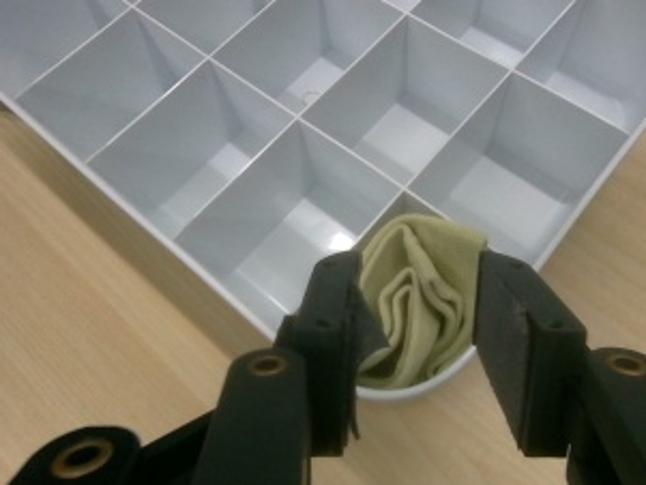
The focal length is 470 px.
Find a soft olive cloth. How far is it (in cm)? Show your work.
Location: (421, 254)
Opposite edges: (403, 388), (429, 218)
Size in pixels = √((429 − 403)² + (388 − 218)²) = 172 px
Physical size ≈ 5.9 cm
Distance = focal length × physical size / size in pixels = 470 × 5.9 / 172 = 16.1 cm
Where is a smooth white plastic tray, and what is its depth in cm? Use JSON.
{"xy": [183, 127], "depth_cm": 24.3}
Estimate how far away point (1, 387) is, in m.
0.235
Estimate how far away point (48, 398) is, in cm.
23.0
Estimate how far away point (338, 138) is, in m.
0.250
